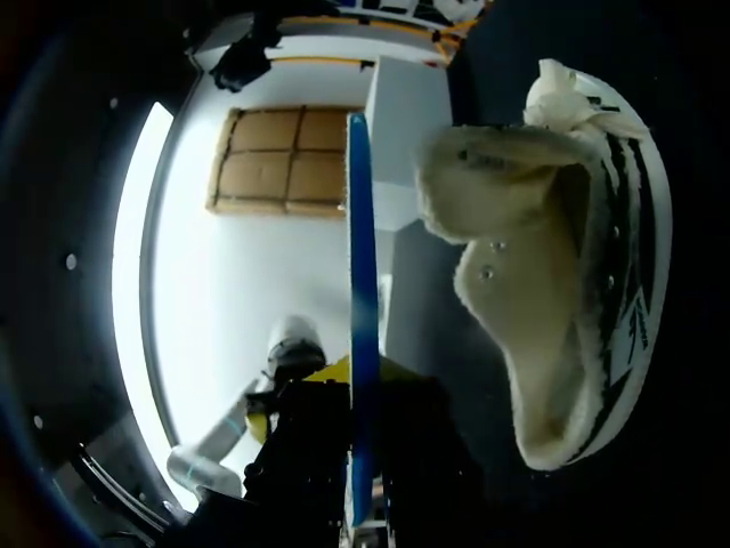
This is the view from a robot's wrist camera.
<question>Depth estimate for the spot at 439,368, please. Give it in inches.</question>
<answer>13.7 in.</answer>
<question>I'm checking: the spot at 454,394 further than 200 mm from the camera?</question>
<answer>Yes.</answer>
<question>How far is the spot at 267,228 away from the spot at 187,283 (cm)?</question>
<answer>75.8 cm.</answer>
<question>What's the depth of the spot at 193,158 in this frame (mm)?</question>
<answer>1425 mm.</answer>
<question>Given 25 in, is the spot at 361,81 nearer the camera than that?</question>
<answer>No.</answer>
